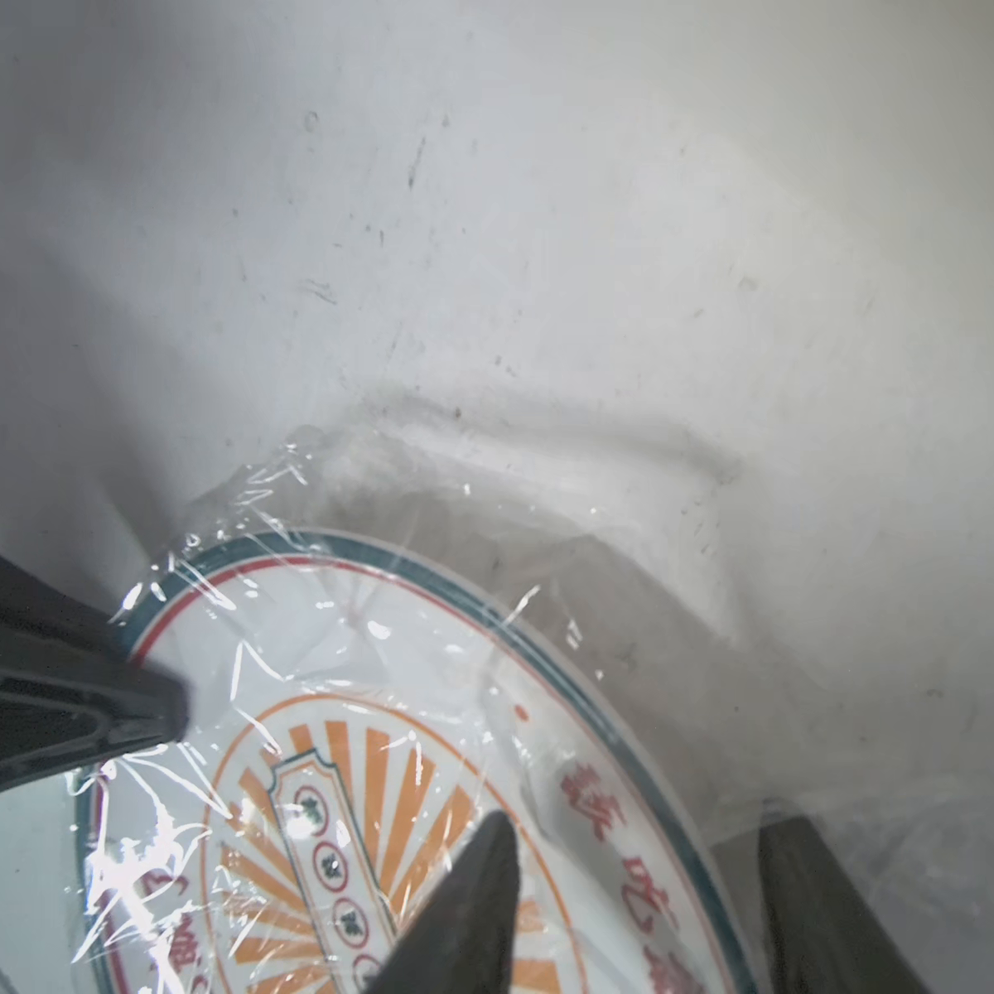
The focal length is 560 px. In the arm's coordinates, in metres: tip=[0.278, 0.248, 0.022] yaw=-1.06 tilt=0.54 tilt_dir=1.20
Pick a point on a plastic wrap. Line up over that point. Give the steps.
Plastic wrap: at (369, 482)
Going straight down, the gripper lands at: (581, 810)
Offset right in the picture ≈ -0.055 m
Offset up in the picture ≈ 0.053 m
Picture right, in the arm's axes = (cos(yaw), sin(yaw)) = (cos(-1.06), sin(-1.06)) = (0.489, -0.872)
Picture up, in the arm's axes = (-sin(yaw), cos(yaw)) = (0.872, 0.489)
Move = offset right × picture right + offset up × picture up = -0.055 × (0.489, -0.872) + 0.053 × (0.872, 0.489) = (0.019, 0.074) m
New position = tip + move = (0.278, 0.248) + (0.019, 0.074) = (0.297, 0.322) m
Distance to move = √(0.019² + 0.074²) = 0.076 m
Lined up before the move (within 0.02 m)? 0.076 ≥ 0.02, so no
